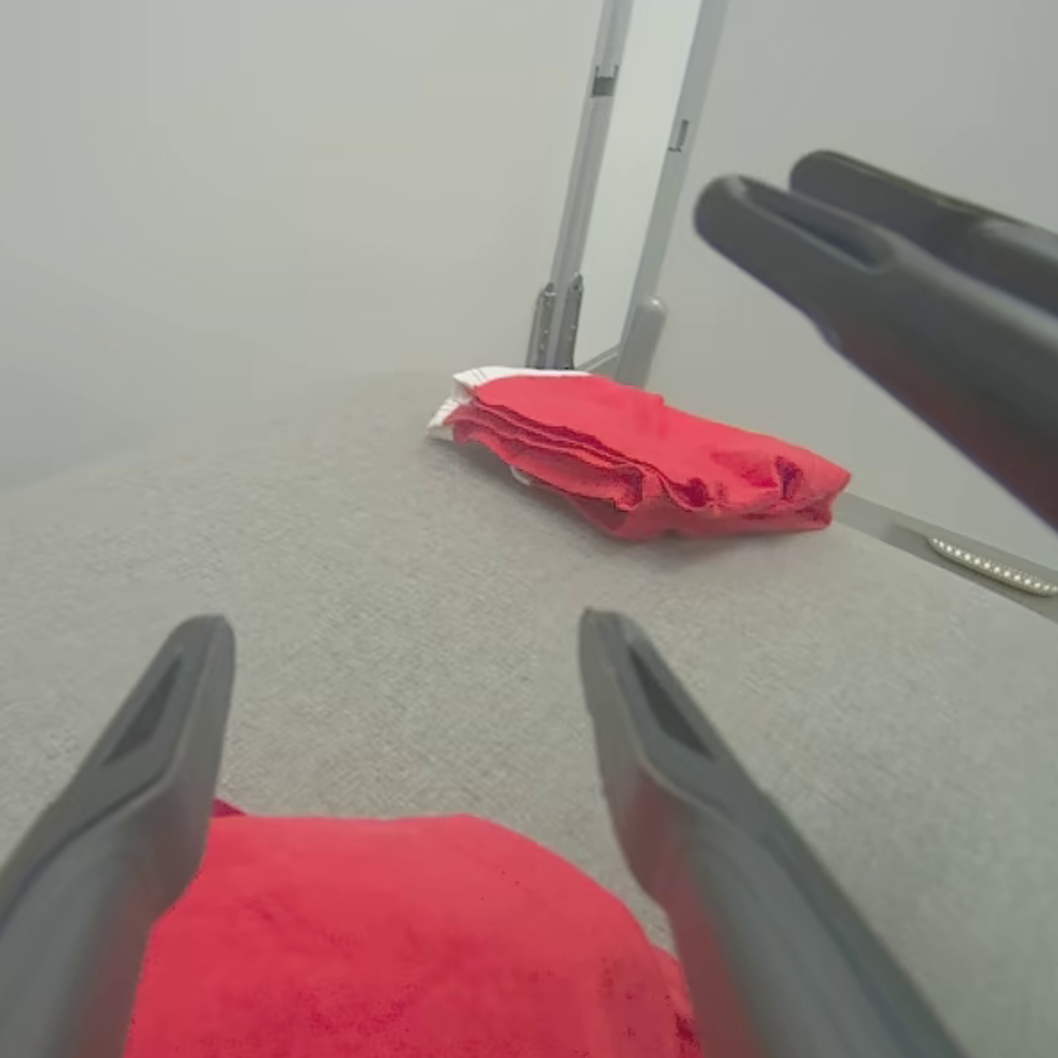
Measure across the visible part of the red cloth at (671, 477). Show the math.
Actual span ≈ 17.8 cm
Endpoints: (468, 403), (811, 529)
Span in the image = √((811 − 468)² + (529 − 403)²) = 365 px
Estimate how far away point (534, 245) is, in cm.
113.0
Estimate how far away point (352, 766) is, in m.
0.272
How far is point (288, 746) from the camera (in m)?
0.275
